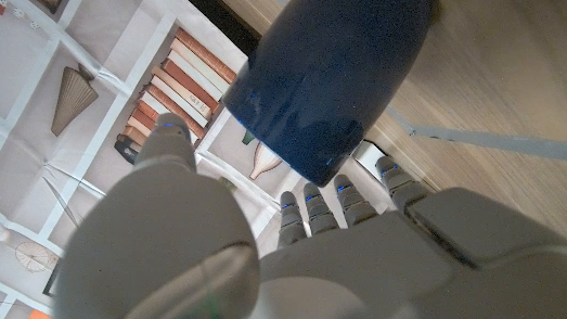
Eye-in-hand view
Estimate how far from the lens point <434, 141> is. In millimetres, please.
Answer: 273 mm.
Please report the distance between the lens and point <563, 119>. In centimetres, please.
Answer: It's about 13 cm away.
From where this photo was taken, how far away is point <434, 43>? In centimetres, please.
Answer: Depth: 15 cm.
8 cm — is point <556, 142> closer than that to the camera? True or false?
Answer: false
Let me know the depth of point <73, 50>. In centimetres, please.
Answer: It's about 45 cm away.
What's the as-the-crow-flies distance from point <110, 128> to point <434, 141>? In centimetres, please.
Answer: Somewhere around 54 cm.
